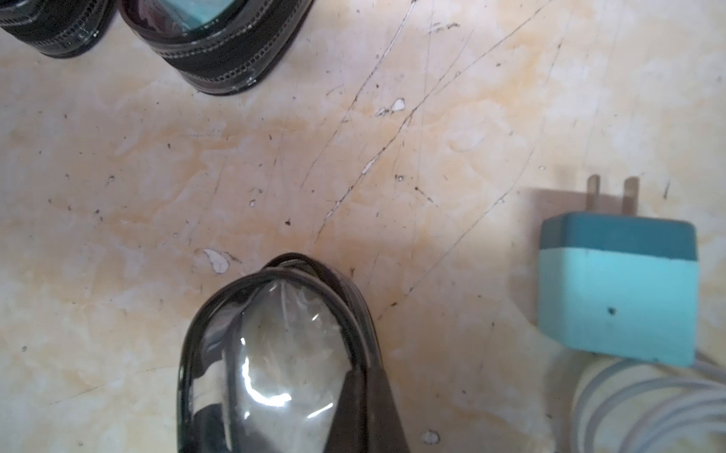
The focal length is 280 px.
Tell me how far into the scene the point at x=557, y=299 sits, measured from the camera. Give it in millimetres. 102 mm.
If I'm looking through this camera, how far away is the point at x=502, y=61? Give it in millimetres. 139 mm.
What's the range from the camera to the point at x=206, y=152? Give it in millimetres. 158 mm.
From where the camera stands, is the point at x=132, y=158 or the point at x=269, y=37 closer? The point at x=269, y=37.
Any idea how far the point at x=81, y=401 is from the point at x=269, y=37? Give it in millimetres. 199 mm.
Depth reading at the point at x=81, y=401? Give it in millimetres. 148 mm.
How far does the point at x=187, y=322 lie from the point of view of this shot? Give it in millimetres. 145 mm.
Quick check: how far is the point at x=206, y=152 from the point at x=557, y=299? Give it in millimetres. 177 mm.
